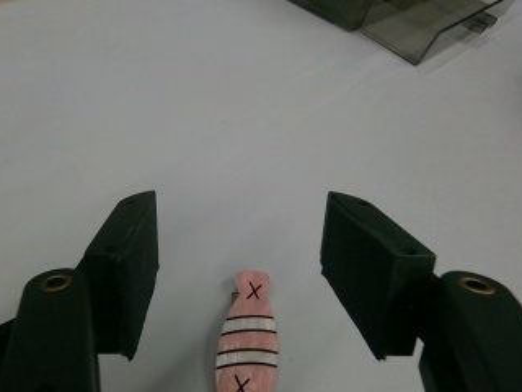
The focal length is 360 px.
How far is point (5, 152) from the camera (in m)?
0.19
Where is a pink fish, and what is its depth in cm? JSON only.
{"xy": [247, 347], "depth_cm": 13.2}
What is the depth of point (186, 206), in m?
0.18
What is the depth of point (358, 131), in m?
0.24
